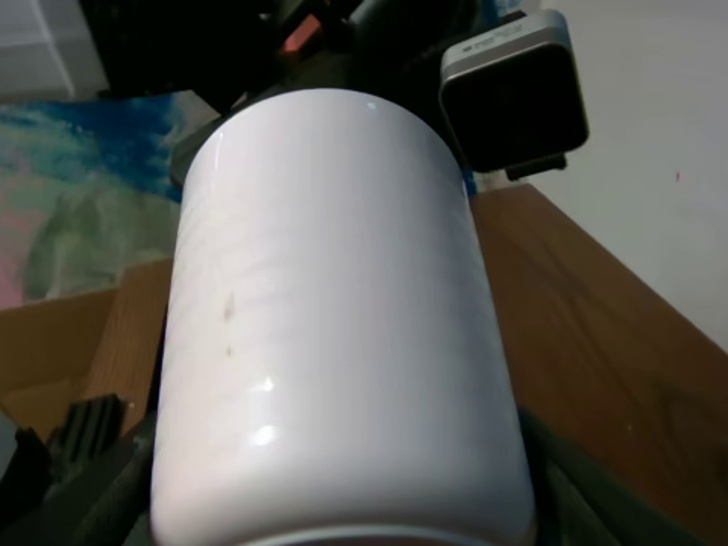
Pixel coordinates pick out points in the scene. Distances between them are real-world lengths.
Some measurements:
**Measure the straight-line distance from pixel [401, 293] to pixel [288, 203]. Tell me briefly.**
approx 0.025 meters

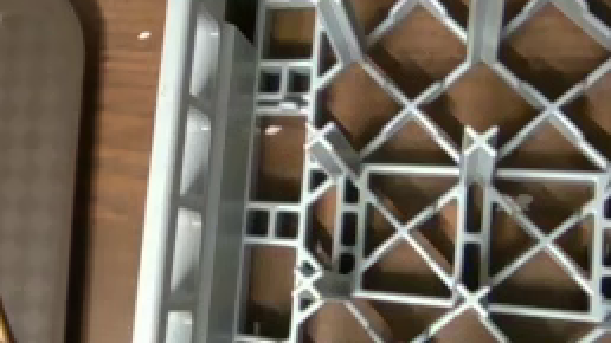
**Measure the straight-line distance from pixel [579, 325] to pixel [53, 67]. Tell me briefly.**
approx 0.276 meters

